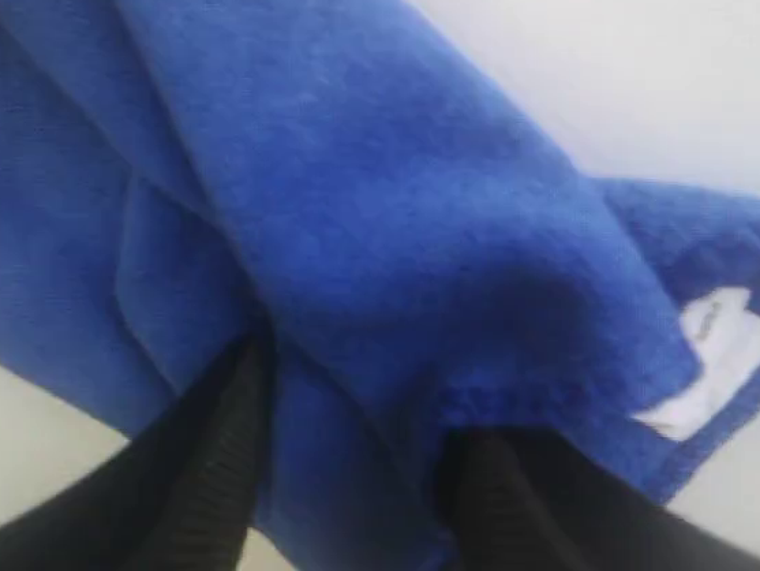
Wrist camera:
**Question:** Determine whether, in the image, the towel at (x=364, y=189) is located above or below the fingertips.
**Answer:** Above

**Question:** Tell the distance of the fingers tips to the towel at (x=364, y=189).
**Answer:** Approximately 0.040m

